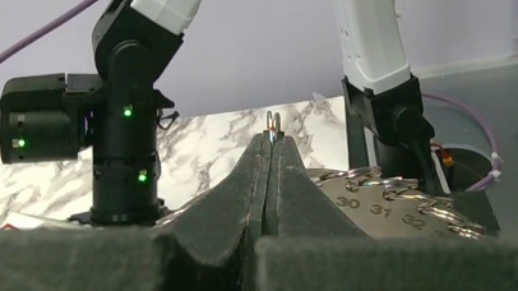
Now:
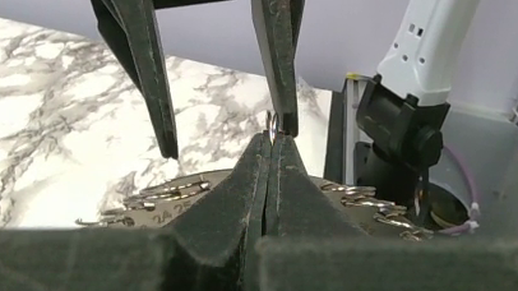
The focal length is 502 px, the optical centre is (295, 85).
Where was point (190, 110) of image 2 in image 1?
[220, 159]
